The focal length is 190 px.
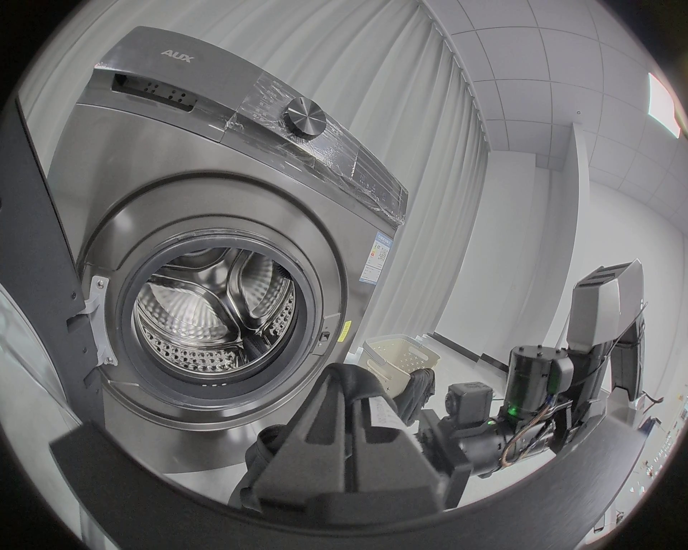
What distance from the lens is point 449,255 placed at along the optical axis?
1.777 metres

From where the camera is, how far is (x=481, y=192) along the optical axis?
2.043 metres

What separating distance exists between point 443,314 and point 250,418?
2.451m

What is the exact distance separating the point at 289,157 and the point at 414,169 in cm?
109.1

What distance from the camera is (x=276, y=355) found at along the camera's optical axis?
39.8cm

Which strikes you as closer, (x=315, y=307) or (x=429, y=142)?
(x=315, y=307)

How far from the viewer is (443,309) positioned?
2.209m

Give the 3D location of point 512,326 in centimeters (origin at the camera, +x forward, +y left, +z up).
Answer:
(176.7, -209.9, -64.3)

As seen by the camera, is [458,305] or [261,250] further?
[458,305]

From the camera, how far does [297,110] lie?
193 millimetres

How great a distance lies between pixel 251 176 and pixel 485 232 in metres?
2.704

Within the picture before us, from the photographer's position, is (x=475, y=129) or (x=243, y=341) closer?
(x=243, y=341)

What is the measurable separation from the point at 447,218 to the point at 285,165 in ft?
5.500

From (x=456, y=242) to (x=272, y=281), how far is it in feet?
6.352

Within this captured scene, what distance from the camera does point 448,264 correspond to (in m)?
1.827

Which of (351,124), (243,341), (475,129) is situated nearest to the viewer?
(243,341)

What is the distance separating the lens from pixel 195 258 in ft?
1.365

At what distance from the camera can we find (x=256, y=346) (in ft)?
1.701

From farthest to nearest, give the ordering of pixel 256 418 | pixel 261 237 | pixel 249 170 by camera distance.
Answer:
1. pixel 256 418
2. pixel 261 237
3. pixel 249 170

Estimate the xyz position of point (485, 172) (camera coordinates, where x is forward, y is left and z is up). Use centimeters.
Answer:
(207.0, -204.5, 146.9)

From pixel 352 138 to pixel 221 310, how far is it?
573 mm

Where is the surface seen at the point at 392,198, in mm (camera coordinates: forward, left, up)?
(378, -104, 165)

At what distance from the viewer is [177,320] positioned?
15.68 inches
